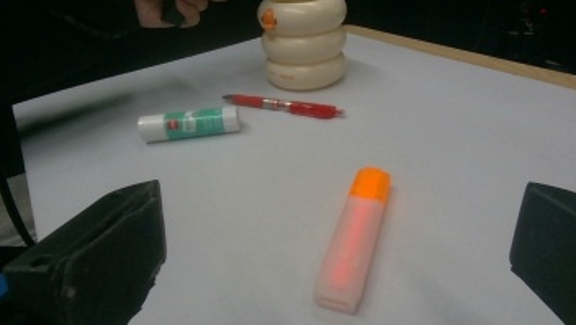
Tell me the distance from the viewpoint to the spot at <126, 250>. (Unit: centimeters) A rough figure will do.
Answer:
Looks like 7 centimetres.
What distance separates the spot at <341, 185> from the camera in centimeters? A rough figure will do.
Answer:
Close to 28 centimetres.
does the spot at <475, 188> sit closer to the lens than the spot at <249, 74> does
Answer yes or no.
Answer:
Yes.
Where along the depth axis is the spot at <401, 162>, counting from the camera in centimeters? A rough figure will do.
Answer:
It's roughly 29 centimetres from the lens.
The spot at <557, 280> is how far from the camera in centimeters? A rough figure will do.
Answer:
Estimated at 7 centimetres.
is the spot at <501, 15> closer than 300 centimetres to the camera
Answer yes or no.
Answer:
Yes.
